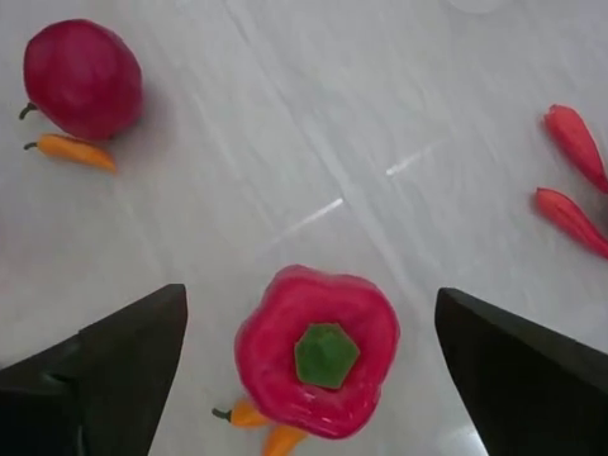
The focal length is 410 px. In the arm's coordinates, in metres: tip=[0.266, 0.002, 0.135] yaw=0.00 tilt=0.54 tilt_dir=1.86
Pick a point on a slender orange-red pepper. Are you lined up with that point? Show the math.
Slender orange-red pepper: pixel (245, 417)
Spot straight below the gripper: (330, 298)
Offset right in the picture ≈ -0.052 m
Offset up in the picture ≈ -0.068 m
Picture right, in the arm's axes = (cos(yaw), sin(yaw)) = (cos(0.00), sin(0.00)) = (1.000, 0.000)
Picture up, in the arm's axes = (-sin(yaw), cos(yaw)) = (0.000, 1.000)
Move = offset right × picture right + offset up × picture up = -0.052 × (1.000, 0.000) + (-0.068) × (0.000, 1.000) = (-0.052, -0.068) m
New position = tip + move = (0.266, 0.002) + (-0.052, -0.068) = (0.214, -0.066) m
Length of the move = √((-0.052)² + (-0.068)²) = 0.086 m
Lined up (within 0.02 m)? 0.086 ≥ 0.02, so no
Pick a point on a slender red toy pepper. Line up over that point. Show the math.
Slender red toy pepper: pixel (557, 208)
Spot straight below the gripper: (330, 298)
Offset right in the picture ≈ 0.127 m
Offset up in the picture ≈ 0.051 m
Picture right, in the arm's axes = (cos(yaw), sin(yaw)) = (cos(0.00), sin(0.00)) = (1.000, 0.000)
Picture up, in the arm's axes = (-sin(yaw), cos(yaw)) = (0.000, 1.000)
Move = offset right × picture right + offset up × picture up = 0.127 × (1.000, 0.000) + 0.051 × (0.000, 1.000) = (0.127, 0.051) m
New position = tip + move = (0.266, 0.002) + (0.127, 0.051) = (0.393, 0.053) m
Length of the move = √(0.127² + 0.051²) = 0.137 m
Lined up before the move (within 0.02 m)? 0.137 ≥ 0.02, so no
